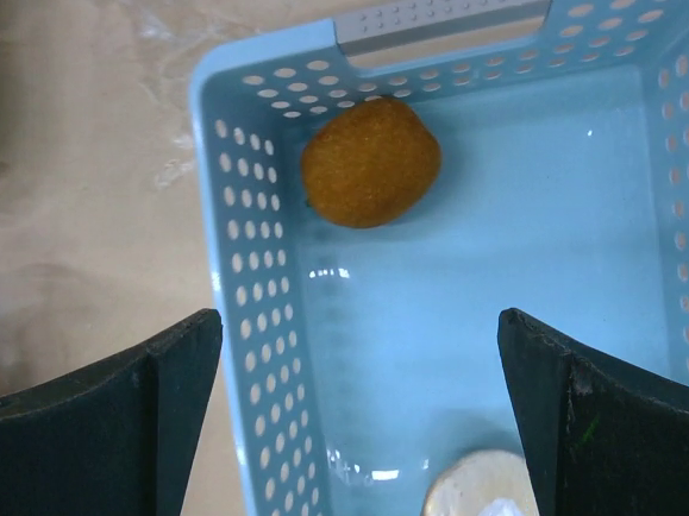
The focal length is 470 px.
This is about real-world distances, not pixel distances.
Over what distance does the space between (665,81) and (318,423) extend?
24.4 cm

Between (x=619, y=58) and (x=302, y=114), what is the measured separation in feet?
0.509

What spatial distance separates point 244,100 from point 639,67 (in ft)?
0.613

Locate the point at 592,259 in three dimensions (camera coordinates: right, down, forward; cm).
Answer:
(12.7, 0.1, 23.4)

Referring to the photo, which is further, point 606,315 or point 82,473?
point 606,315

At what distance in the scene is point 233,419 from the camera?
0.197 metres

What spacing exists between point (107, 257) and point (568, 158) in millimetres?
280

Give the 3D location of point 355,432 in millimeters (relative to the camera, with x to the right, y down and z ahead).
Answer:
(6, 101, 268)

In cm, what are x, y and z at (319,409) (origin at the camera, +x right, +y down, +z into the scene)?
(-1.5, 8.9, 27.2)

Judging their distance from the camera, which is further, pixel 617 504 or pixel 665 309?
pixel 665 309

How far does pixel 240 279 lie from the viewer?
0.689 feet

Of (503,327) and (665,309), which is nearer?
(503,327)

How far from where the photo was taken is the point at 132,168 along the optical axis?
29.7cm

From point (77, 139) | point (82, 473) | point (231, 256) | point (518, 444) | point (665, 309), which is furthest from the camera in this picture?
point (77, 139)

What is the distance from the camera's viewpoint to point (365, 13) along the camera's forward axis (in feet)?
0.570

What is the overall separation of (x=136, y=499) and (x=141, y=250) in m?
0.227

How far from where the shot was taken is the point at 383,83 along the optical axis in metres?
0.218

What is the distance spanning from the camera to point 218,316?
151 millimetres

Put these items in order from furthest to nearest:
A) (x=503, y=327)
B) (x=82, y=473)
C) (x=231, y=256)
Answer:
(x=231, y=256), (x=503, y=327), (x=82, y=473)

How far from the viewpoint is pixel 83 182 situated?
0.306 metres

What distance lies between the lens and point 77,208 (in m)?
0.308

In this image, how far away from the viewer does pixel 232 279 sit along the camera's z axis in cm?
20.3

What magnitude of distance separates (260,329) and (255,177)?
0.242 feet
